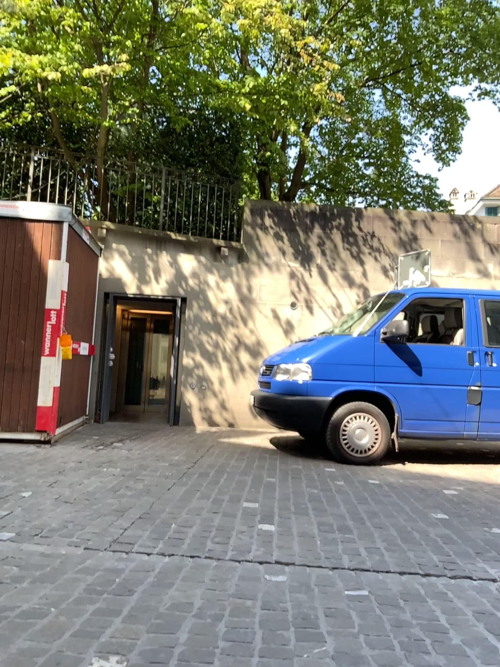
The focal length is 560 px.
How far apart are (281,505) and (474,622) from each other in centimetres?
180

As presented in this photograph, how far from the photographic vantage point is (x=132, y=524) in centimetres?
305

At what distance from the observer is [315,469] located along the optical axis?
4.87 metres

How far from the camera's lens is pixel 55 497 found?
11.5ft

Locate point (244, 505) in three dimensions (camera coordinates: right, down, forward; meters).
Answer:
(-0.04, 1.12, 3.59)

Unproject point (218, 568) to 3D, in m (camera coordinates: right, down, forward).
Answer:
(-0.14, 1.02, 2.41)

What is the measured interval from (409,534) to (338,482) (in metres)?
1.26

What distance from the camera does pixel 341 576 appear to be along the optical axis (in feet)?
7.87

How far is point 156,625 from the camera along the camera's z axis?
1.76 metres

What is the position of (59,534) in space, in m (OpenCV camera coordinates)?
(-0.95, 1.00, 2.77)

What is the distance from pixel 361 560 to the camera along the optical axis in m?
2.65

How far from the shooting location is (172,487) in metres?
3.98

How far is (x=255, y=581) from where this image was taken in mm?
2250

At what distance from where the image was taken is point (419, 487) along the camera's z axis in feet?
14.3
